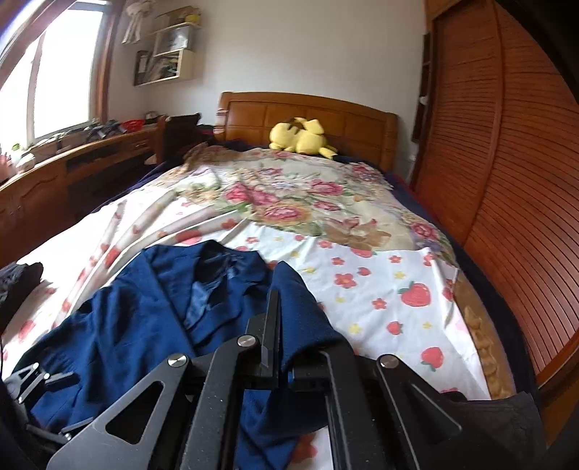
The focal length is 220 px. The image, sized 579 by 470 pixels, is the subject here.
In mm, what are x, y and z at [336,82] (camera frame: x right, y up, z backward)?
(381, 1184, -1300)

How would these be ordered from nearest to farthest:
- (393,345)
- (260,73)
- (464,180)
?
(393,345), (464,180), (260,73)

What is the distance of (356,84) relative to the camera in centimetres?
128.0

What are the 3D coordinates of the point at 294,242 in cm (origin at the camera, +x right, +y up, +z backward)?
(2.7, 0.3, -61.4)

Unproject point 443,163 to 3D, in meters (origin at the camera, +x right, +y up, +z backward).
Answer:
(0.831, 0.417, -0.898)

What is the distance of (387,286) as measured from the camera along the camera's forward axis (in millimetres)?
467

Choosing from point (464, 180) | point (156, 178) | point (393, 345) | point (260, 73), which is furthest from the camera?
point (260, 73)

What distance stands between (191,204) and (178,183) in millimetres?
266

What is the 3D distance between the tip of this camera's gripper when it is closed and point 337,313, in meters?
0.314

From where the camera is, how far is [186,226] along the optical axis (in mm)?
605

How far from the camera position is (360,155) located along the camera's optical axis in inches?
57.78

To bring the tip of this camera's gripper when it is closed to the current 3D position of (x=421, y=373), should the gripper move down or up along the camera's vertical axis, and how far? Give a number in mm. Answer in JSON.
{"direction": "down", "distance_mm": 184}

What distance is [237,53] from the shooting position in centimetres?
124.4

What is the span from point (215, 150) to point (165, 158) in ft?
1.165

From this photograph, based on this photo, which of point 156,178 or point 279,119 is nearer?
point 156,178

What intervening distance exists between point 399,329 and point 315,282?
8.20 inches

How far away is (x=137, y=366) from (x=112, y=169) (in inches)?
54.01

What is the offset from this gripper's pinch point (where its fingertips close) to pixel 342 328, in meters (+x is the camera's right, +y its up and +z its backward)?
(0.104, -0.119, -0.248)

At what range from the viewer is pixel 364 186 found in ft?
3.662

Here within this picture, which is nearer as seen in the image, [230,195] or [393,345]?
[393,345]

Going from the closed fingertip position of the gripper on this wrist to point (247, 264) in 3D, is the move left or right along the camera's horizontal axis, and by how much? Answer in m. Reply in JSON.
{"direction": "left", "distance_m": 0.080}

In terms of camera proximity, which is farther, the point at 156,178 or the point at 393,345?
the point at 156,178

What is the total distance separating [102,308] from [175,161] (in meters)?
1.079

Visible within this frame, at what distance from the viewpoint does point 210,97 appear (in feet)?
4.834

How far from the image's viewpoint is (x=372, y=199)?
3.062 ft

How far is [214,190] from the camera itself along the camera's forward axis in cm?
87.0

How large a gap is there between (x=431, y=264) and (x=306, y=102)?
140.4 centimetres
